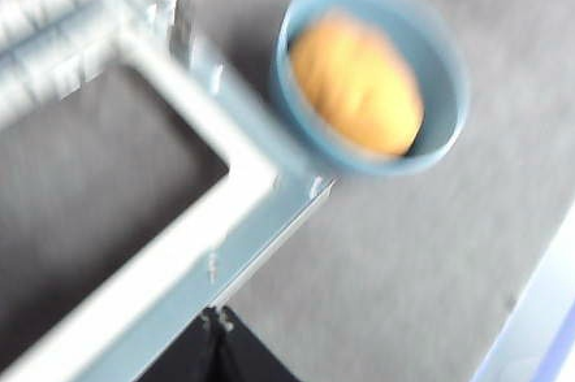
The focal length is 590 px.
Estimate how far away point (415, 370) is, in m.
0.35
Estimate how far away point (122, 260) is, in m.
0.32
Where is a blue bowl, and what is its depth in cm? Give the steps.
Position in the image: (379, 1)
Edges: (291, 3), (448, 148)
Size in the image = sqrt((448 - 291)^2 + (148 - 3)^2) = 214 px
True size ≈ 12.2 cm
Distance = focal length * true size / size in the image = 590 * 12.2 / 214 = 33.6 cm
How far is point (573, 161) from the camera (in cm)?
45.0
